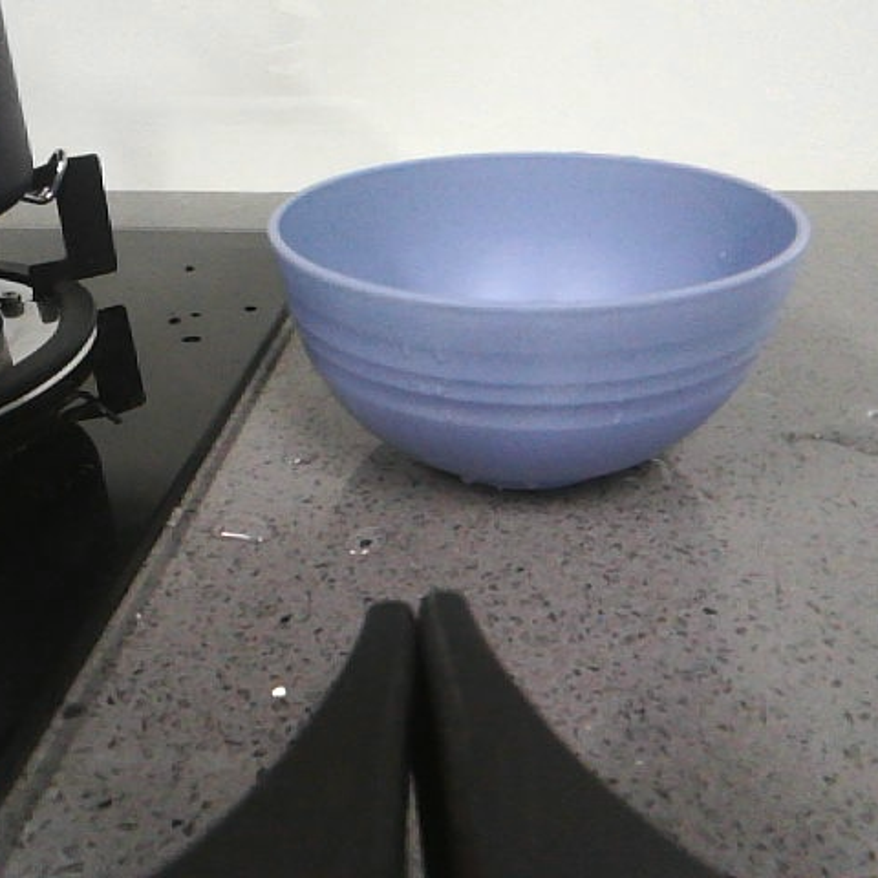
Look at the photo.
> How wide does the hand have to open to take the lighter blue bowl near column 542, row 311? Give it in cm. No need to be exact. Answer in a sentence.
I'd say 12 centimetres.
> Who's farther from the camera here, the lighter blue bowl near column 542, row 311 or the speckled grey counter near column 745, row 606? Tell me briefly.
the speckled grey counter
